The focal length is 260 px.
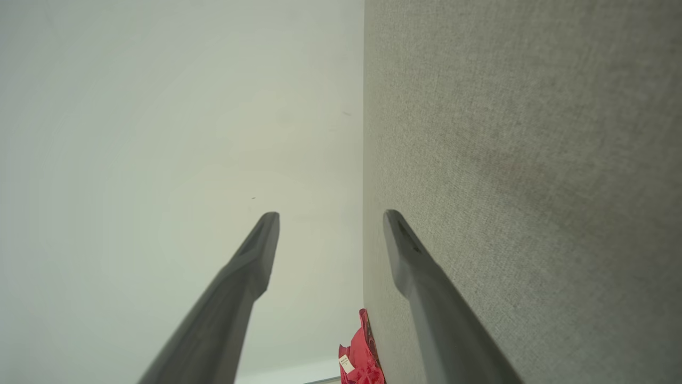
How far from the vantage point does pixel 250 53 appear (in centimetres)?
50.4

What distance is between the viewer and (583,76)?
0.090 m

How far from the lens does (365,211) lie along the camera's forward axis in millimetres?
471

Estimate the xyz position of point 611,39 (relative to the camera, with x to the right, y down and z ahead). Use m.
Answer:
(0.088, -0.057, 0.079)

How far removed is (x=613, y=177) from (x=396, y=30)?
200mm

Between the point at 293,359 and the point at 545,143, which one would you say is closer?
the point at 545,143

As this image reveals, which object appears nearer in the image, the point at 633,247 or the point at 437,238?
the point at 633,247

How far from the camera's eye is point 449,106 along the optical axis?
163 mm

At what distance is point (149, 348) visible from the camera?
101.2 cm

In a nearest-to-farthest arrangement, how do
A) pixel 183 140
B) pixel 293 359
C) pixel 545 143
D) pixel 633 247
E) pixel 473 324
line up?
1. pixel 473 324
2. pixel 633 247
3. pixel 545 143
4. pixel 183 140
5. pixel 293 359

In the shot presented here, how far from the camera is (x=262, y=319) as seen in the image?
3.278 feet

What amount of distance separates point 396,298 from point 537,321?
9.14 inches

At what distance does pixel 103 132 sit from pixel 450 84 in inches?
27.05

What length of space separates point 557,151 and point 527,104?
0.025 meters

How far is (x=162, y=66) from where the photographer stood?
488 mm

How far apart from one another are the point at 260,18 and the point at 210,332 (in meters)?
0.581

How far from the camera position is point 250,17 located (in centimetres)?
47.2

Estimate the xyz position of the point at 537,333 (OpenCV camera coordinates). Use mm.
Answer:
(102, 63, 132)

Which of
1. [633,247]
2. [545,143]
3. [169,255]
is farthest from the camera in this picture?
[169,255]

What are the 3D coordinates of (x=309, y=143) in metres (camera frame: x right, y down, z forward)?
(-0.077, -0.168, 0.630)

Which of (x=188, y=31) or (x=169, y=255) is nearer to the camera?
(x=188, y=31)

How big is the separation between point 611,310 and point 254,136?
62.6cm

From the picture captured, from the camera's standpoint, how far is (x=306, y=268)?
0.877 meters
